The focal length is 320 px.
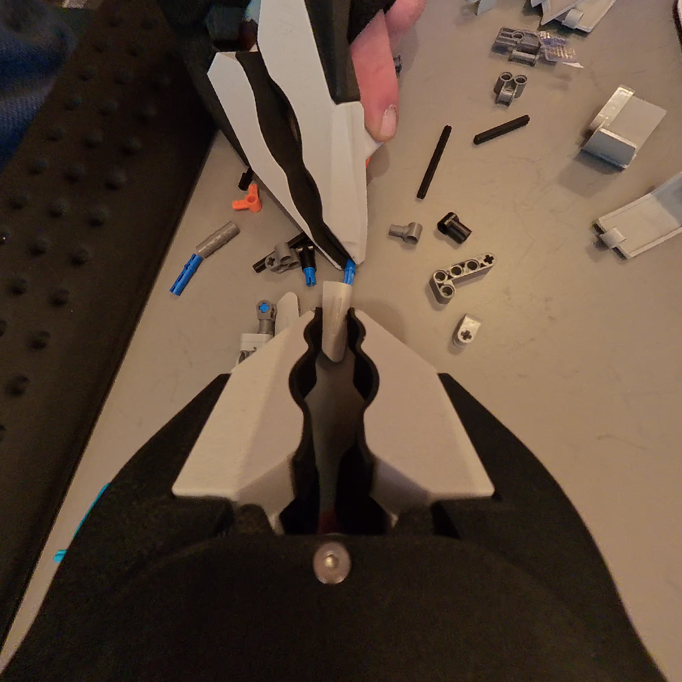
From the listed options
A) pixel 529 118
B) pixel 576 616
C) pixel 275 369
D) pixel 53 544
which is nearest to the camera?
pixel 576 616

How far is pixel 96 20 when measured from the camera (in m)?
0.192

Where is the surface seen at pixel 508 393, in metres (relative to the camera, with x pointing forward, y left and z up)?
(0.145, -0.075, -0.023)

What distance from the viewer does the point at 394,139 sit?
7.22 inches

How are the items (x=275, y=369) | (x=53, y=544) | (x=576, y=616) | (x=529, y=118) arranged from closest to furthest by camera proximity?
(x=576, y=616) < (x=275, y=369) < (x=53, y=544) < (x=529, y=118)

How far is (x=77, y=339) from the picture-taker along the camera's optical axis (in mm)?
145

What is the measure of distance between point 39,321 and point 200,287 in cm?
7.2

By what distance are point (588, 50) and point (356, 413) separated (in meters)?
0.248

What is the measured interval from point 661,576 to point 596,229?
15.0 cm

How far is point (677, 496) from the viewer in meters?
0.130

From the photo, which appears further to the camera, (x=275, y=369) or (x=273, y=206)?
(x=273, y=206)

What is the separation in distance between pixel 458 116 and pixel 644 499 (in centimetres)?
20.7

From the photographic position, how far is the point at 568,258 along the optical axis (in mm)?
159

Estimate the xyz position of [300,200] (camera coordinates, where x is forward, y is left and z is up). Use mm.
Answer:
(147, 19, 65)

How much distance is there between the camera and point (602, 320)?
0.150 m

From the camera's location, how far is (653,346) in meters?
0.145

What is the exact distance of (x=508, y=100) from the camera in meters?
0.180

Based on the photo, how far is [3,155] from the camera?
182 millimetres

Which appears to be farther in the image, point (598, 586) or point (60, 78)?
point (60, 78)

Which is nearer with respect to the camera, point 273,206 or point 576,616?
point 576,616

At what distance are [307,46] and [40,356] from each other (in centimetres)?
16.7

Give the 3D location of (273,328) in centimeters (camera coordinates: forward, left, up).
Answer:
(15.3, 3.3, 0.6)

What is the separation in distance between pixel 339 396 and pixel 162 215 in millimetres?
133
